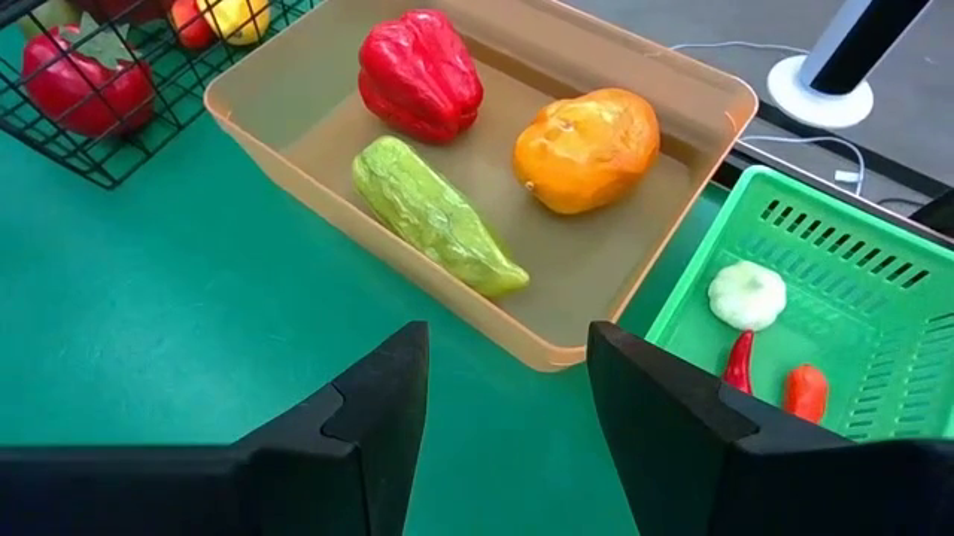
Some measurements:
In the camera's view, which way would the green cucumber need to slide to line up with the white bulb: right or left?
right
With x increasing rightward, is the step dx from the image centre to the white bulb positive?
yes
